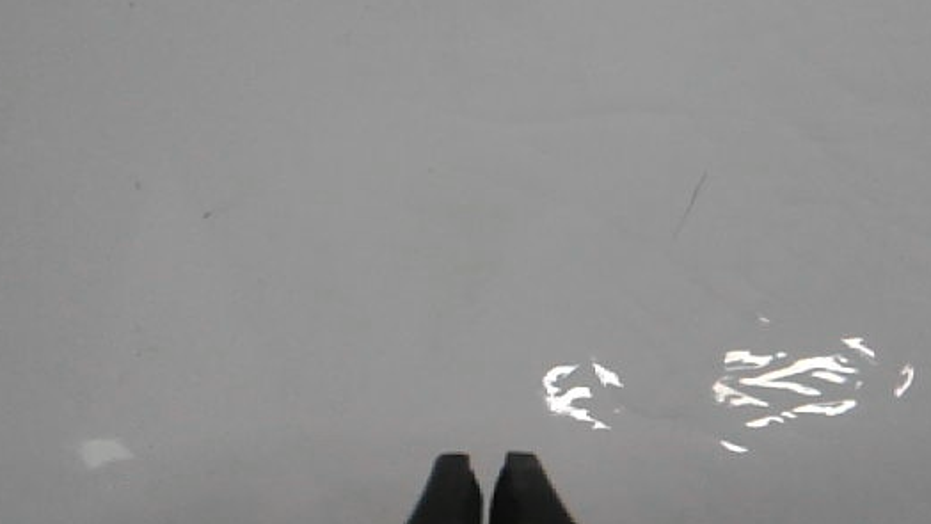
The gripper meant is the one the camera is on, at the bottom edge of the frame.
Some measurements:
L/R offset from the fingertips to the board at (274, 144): left by 1.9in
